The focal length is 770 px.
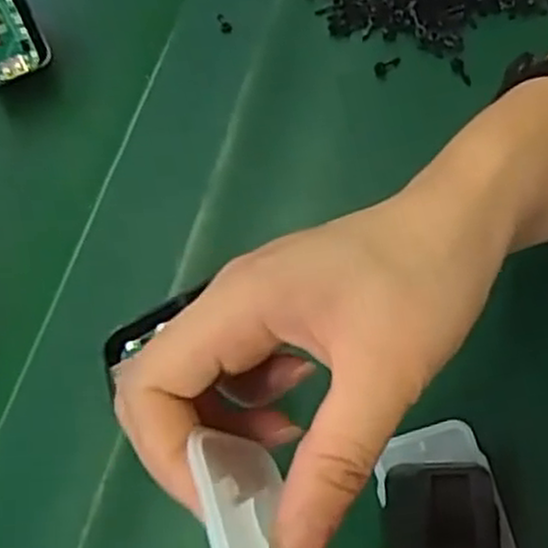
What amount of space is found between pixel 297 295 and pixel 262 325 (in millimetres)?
12

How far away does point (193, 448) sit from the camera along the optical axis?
0.21m

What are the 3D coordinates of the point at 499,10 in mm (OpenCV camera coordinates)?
(133, -155, 429)

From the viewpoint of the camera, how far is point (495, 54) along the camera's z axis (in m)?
0.41

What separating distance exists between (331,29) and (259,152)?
0.09 m

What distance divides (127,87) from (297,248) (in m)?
0.26

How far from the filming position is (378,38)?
42.7 cm

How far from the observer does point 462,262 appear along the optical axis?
0.22 meters

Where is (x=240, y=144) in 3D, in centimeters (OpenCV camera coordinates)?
(-1.7, -6.9, 40.8)

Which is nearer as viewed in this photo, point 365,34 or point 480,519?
point 480,519

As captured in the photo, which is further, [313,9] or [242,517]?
[313,9]

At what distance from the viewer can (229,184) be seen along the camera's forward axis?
1.293 feet

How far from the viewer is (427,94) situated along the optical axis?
414 mm

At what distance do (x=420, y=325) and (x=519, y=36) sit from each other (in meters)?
0.28

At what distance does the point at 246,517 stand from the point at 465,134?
14.3 centimetres

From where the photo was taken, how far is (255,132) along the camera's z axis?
0.41 meters

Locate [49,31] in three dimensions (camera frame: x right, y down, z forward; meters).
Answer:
(-0.125, -0.137, 0.438)

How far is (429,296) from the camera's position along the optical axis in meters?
0.21

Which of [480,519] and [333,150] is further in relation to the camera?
[333,150]

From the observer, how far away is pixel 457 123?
1.344ft

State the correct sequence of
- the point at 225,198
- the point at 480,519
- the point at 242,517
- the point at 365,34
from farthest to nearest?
the point at 365,34 > the point at 225,198 > the point at 480,519 > the point at 242,517

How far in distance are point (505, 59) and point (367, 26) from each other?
8.2 centimetres

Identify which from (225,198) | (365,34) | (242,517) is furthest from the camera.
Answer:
(365,34)
